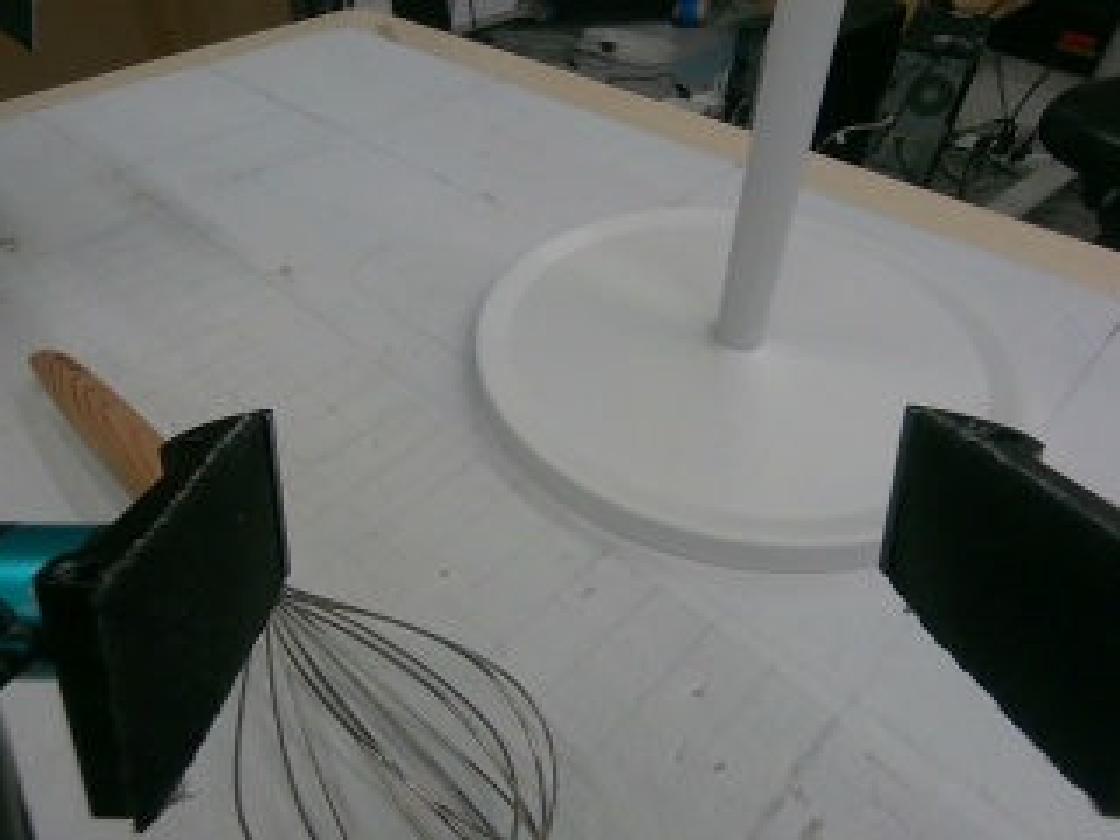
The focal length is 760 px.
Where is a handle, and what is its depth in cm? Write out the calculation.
Pixel: (110, 425)
Endpoints: (78, 434), (118, 394)
Span in the image = √((118 - 78)² + (434 - 394)²) = 57 px
Physical span ≈ 1.9 cm
Depth = focal length · physical span / span in the image = 760 · 1.9 / 57 = 25.3 cm
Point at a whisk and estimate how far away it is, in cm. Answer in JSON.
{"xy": [407, 726], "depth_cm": 19.9}
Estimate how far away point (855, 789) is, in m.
0.184
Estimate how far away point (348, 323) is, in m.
0.331
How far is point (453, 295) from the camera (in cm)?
34.5
